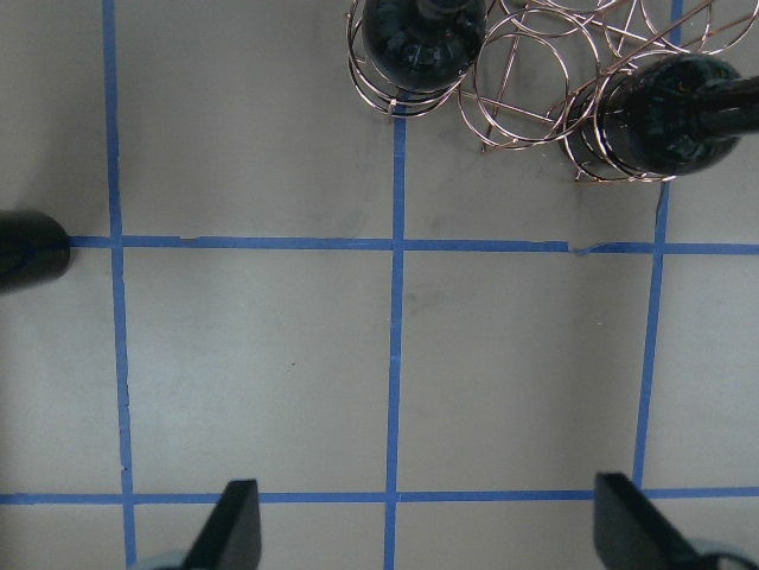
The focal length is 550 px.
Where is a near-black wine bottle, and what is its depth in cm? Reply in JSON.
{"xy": [422, 44], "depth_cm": 29.3}
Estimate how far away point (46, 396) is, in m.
0.487
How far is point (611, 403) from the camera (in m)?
0.515
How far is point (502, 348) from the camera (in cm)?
50.2
